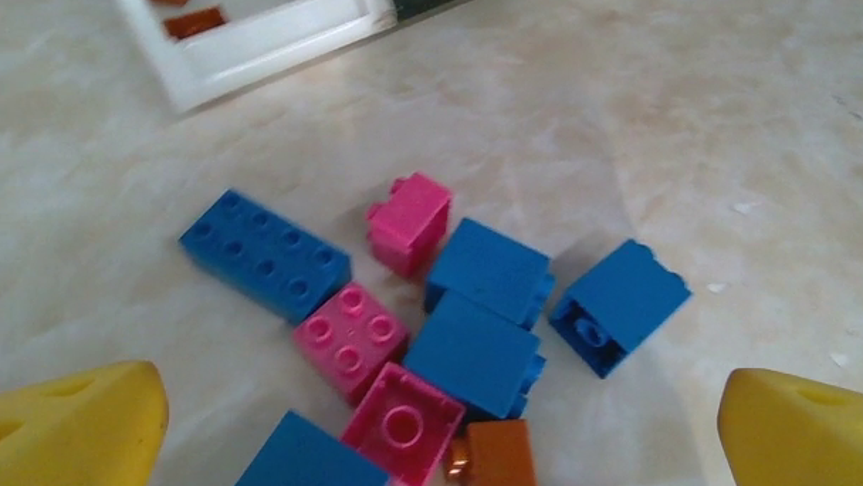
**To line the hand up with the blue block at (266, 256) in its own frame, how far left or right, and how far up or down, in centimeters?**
6.9 centimeters left, 4.7 centimeters down

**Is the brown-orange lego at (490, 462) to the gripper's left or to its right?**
right

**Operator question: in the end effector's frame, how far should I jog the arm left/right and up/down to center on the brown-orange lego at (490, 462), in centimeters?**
1.5 centimeters right, 7.9 centimeters down

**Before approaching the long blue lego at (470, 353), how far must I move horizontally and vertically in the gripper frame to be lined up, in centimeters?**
1.0 centimeters right, 6.3 centimeters down

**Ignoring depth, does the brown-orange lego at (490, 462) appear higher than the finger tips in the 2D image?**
no

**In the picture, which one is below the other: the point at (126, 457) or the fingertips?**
the point at (126, 457)

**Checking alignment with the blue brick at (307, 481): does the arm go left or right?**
left

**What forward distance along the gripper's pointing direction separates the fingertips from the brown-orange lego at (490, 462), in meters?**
approximately 0.048 meters

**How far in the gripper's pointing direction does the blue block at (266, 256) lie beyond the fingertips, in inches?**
approximately 4.5 inches

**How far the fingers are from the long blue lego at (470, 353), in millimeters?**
approximately 101 millimeters

